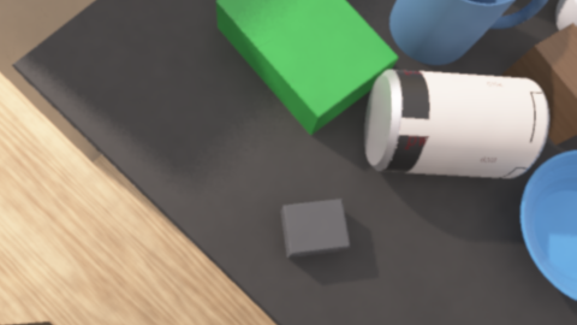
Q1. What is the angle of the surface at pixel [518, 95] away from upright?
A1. 77 deg

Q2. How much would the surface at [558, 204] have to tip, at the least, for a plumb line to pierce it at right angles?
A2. 0 deg

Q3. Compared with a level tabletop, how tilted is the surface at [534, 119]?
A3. 14 deg

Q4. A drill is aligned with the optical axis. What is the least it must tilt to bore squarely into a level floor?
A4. 20 deg

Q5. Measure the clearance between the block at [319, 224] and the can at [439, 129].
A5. 0.035 m

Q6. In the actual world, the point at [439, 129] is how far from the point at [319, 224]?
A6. 0.105 m

